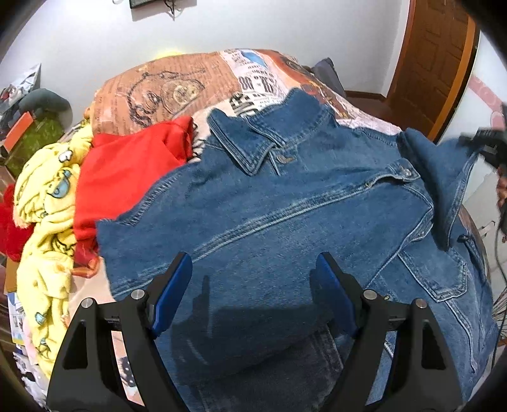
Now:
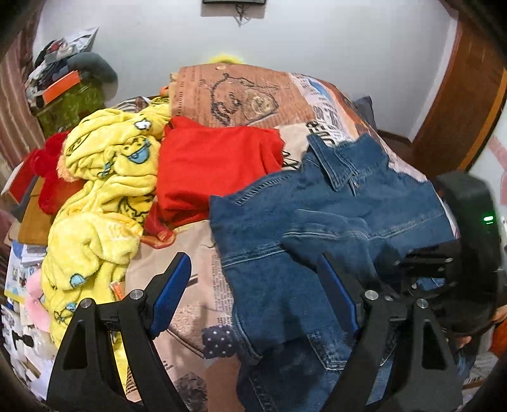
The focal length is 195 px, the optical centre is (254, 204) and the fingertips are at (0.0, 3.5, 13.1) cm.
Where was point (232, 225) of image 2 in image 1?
[108, 253]
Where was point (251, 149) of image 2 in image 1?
[155, 150]
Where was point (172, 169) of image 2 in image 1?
[82, 196]
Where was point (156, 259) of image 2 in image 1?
[87, 289]
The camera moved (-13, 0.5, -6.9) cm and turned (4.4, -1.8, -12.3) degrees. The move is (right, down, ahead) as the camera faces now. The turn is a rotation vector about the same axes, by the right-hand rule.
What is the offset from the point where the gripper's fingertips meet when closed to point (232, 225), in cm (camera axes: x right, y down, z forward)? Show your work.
Match in image 1: (108, 253)
Lens distortion: too large to triangulate
Estimated depth ~ 24.2 cm
Right of the camera = (x - centre x) * depth / focal length = (232 - 254) * 24.2 / 195 = -2.7 cm
Down from the camera = (y - centre y) * depth / focal length = (225 - 204) * 24.2 / 195 = 2.6 cm
Offset = (right, down, depth) - fingertips = (-2.7, 2.6, 24.2) - (0.0, 3.5, 13.1) = (-2.7, -0.9, 11.1) cm
Is that point where the fingertips would close? no
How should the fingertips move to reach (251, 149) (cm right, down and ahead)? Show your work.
Match in image 1: (155, 150)
Lens distortion: too large to triangulate
Estimated depth ~ 35.7 cm
Right of the camera ~ -0.5 cm
Down from the camera ~ -10.3 cm
Offset = (right, down, depth) - fingertips = (-0.5, -10.3, 35.7) - (0.0, 3.5, 13.1) = (-0.5, -13.8, 22.6) cm
Is that point where the fingertips would close? no
